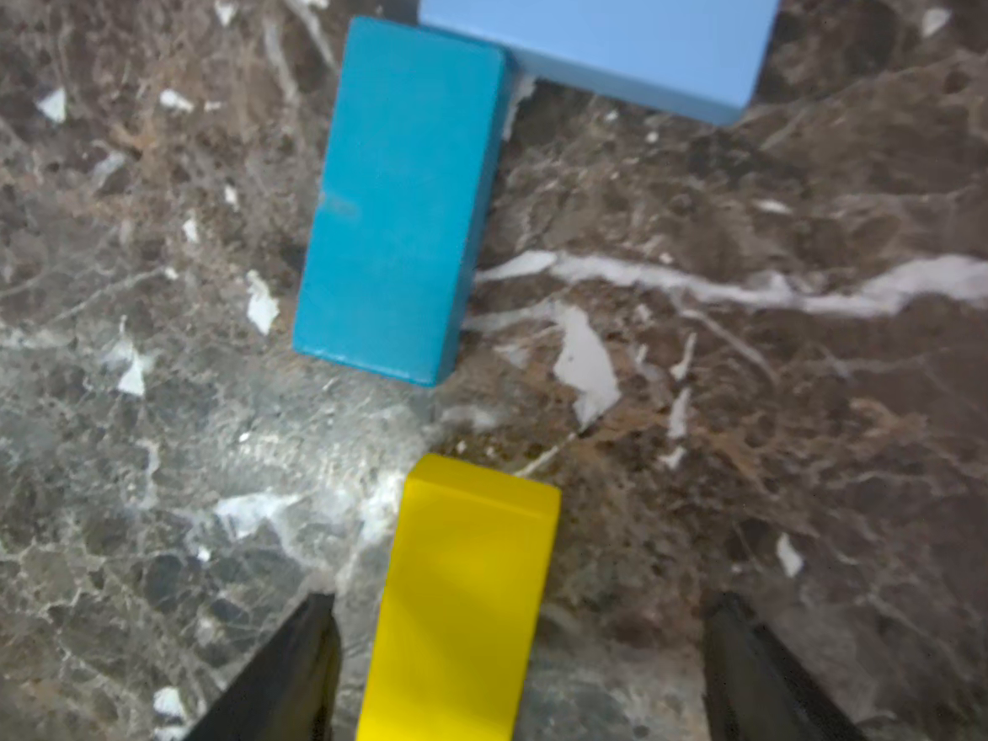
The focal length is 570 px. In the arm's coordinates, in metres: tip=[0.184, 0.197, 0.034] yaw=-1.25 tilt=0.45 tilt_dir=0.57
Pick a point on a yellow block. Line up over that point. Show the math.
Yellow block: at (476, 529)
Going straight down, the gripper lands at: (529, 589)
Error right in the image ≈ -0.010 m
Error up in the image ≈ 0.010 m
Image right, in the arm's axes = (cos(yaw), sin(yaw)) = (cos(-1.25), sin(-1.25)) = (0.315, -0.949)
Image up, in the arm's axes = (-sin(yaw), cos(yaw)) = (0.949, 0.315)
Move = error right * image right + error up * image up = -0.010 * (0.315, -0.949) + 0.010 * (0.949, 0.315) = (0.006, 0.013) m
Goal = tip + move = (0.184, 0.197) + (0.006, 0.013) = (0.190, 0.210) m
Length of the move = sqrt(0.006^2 + 0.013^2) = 0.014 m
Already lined up (within 0.02 m)? 0.014 < 0.02, so yes
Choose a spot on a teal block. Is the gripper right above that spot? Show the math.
Teal block: at (419, 111)
Going straight down, the gripper lands at: (529, 589)
Error right in the image ≈ -0.021 m
Error up in the image ≈ 0.084 m
Image right, in the arm's axes = (cos(yaw), sin(yaw)) = (cos(-1.25), sin(-1.25)) = (0.315, -0.949)
Image up, in the arm's axes = (-sin(yaw), cos(yaw)) = (0.949, 0.315)
Move = error right * image right + error up * image up = -0.021 * (0.315, -0.949) + 0.084 * (0.949, 0.315) = (0.073, 0.046) m
Goal = tip + move = (0.184, 0.197) + (0.073, 0.046) = (0.257, 0.243) m
Length of the move = sqrt(0.073^2 + 0.046^2) = 0.086 m
Lined up (within 0.02 m)? 0.086 >= 0.02, so no
